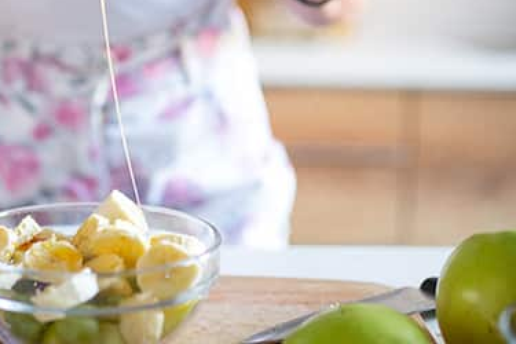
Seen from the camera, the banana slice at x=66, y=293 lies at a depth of 1.01 metres.
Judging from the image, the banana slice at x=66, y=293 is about 0.04 metres long.
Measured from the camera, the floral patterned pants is 1.56 metres away.
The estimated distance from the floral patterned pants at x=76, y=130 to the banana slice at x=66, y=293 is 0.56 metres.
